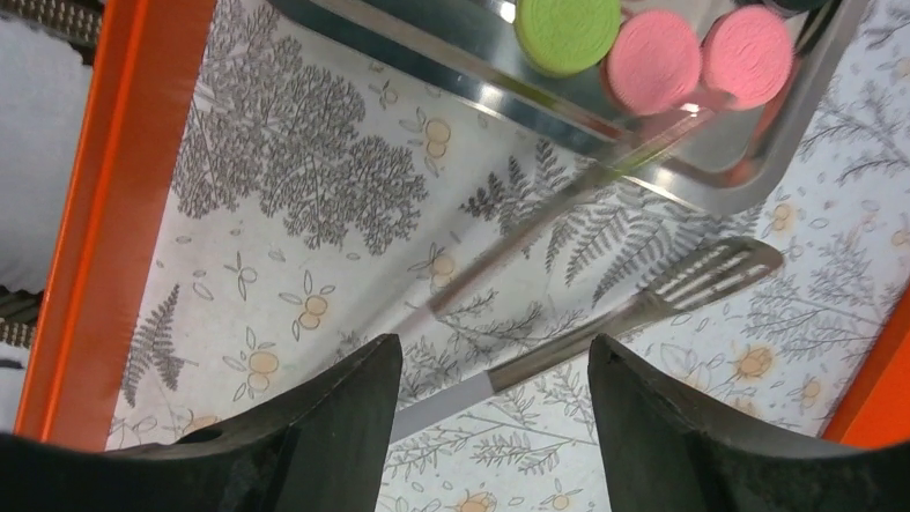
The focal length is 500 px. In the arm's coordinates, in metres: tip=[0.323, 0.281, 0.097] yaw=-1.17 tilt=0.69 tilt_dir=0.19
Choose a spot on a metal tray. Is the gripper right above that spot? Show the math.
Metal tray: at (444, 41)
Where the gripper would land: (461, 282)
Offset right in the picture: about -0.005 m
Offset up in the picture: about 0.105 m
Picture right, in the arm's axes = (cos(yaw), sin(yaw)) = (cos(-1.17), sin(-1.17)) = (0.390, -0.921)
Picture up, in the arm's axes = (-sin(yaw), cos(yaw)) = (0.921, 0.390)
Move = offset right * picture right + offset up * picture up = -0.005 * (0.390, -0.921) + 0.105 * (0.921, 0.390) = (0.095, 0.046) m
Target = tip + move = (0.323, 0.281) + (0.095, 0.046) = (0.418, 0.327) m
Distance to move = sqrt(0.095^2 + 0.046^2) = 0.106 m
Lined up (within 0.02 m)? 0.106 >= 0.02, so no
